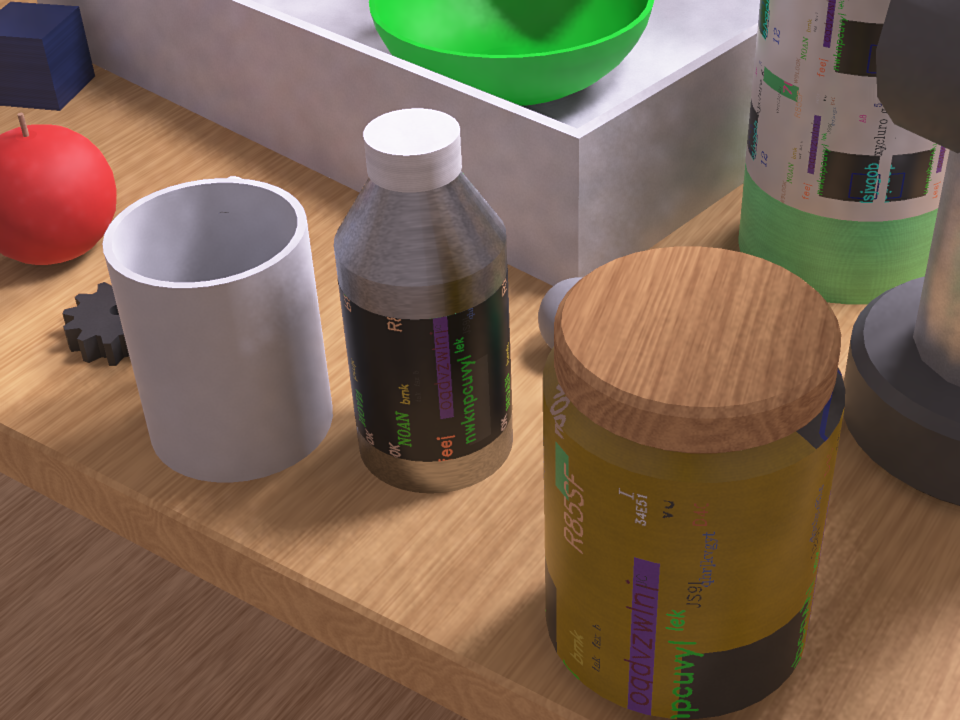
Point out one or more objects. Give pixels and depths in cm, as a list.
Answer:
- cube (42, 55): 70.2 cm
- jar (687, 476): 33.6 cm

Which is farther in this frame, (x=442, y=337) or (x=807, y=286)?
(x=442, y=337)

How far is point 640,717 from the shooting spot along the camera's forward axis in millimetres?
401

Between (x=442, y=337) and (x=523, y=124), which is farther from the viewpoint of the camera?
(x=523, y=124)

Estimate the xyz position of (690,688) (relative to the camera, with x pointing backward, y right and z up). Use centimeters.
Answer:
(-38.4, 5.9, -9.2)

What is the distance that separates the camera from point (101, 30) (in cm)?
74.0

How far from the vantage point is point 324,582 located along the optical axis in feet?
1.469

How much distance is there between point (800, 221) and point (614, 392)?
0.239 meters

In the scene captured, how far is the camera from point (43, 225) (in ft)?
1.871

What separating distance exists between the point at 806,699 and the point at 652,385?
0.129 meters

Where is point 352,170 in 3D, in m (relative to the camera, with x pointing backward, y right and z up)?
(-0.638, -0.060, 0.089)

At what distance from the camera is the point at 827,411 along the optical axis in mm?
350

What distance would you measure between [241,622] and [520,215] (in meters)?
1.114

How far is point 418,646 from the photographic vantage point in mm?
429

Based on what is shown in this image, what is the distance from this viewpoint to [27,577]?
1650mm

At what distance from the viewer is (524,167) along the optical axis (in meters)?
0.553

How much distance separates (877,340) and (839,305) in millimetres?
78

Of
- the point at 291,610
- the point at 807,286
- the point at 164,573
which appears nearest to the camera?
the point at 807,286
